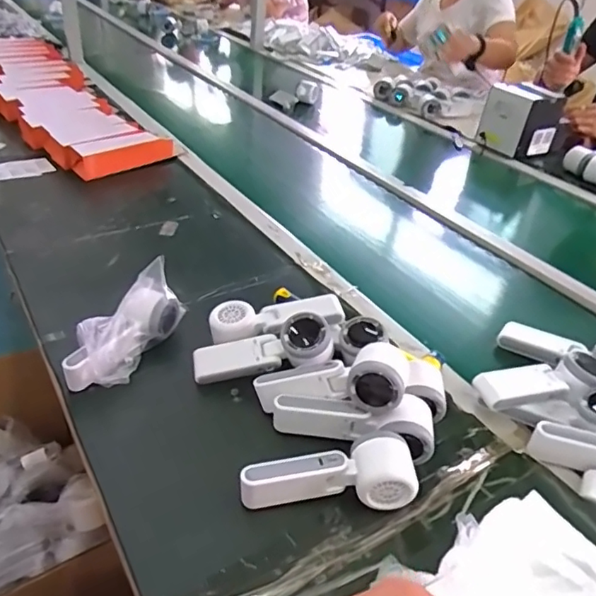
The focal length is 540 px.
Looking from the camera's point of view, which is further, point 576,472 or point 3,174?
point 3,174

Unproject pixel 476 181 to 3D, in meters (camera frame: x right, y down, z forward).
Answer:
(0.457, -0.302, 1.420)

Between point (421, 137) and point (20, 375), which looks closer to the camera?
point (20, 375)

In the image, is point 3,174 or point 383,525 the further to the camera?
point 3,174

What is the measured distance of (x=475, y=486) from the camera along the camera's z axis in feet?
1.850

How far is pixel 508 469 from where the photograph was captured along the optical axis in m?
0.581

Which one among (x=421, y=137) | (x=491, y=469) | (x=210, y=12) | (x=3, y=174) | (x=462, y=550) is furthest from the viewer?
(x=210, y=12)

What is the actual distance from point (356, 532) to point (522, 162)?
3.567ft

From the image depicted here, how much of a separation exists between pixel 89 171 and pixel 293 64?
111.2 cm

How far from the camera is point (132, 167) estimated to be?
1.127 meters

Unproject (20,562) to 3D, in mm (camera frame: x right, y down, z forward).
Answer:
(-411, 390, 790)

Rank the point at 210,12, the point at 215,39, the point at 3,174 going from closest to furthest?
the point at 3,174, the point at 215,39, the point at 210,12

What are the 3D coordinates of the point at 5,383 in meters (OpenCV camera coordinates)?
(-0.462, 0.135, 0.833)

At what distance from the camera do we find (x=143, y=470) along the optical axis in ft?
2.079

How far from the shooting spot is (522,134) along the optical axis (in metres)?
1.297

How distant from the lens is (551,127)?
1330mm

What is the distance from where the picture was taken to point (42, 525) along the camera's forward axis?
79.3 cm

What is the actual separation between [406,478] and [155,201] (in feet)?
2.292

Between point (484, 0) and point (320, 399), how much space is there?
1.692 meters

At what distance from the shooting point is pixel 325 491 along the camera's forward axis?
539mm

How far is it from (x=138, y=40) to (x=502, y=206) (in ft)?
5.822

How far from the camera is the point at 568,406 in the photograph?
0.646 metres

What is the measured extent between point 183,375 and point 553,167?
1149 millimetres
